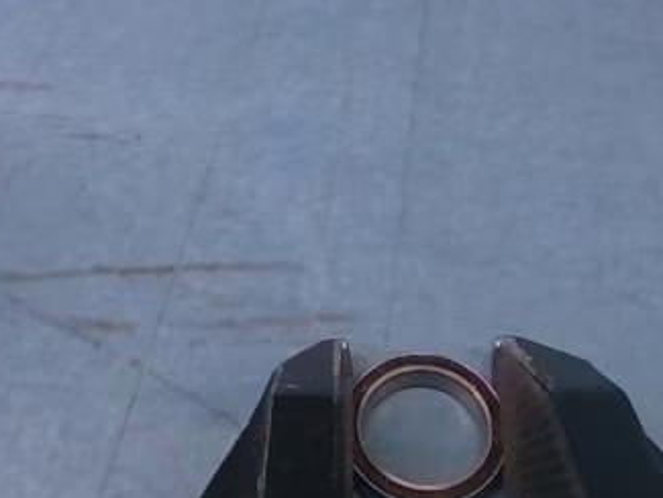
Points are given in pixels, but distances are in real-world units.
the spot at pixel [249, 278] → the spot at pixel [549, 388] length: 5.2 centimetres
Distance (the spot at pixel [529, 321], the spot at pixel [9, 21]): 11.7 centimetres
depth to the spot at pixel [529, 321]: 11.4 centimetres
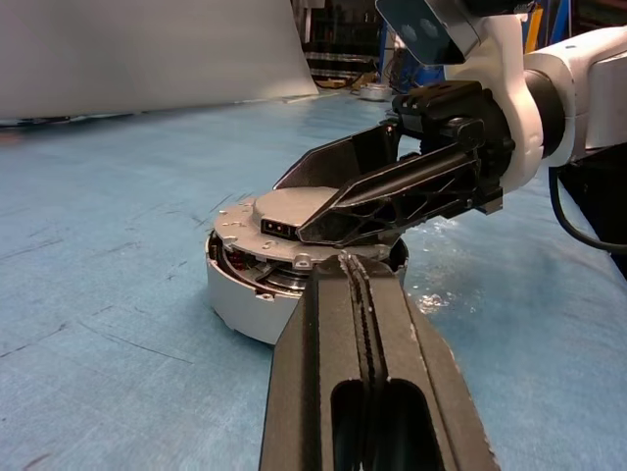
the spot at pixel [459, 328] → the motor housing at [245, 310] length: 10.3 centimetres
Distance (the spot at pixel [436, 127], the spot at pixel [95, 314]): 17.3 centimetres
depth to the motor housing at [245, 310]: 15.6 centimetres
